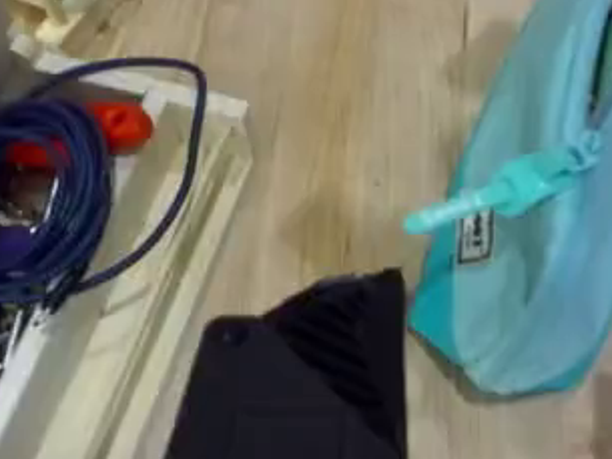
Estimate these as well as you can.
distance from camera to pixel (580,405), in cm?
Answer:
29.1
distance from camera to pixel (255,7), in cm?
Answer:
40.0
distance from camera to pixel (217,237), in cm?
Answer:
33.1
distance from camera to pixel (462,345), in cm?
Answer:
27.2
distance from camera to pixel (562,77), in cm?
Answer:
24.8
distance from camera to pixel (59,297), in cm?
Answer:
27.6
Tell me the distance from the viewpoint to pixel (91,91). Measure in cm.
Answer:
33.0
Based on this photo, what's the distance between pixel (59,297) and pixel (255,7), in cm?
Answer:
19.9
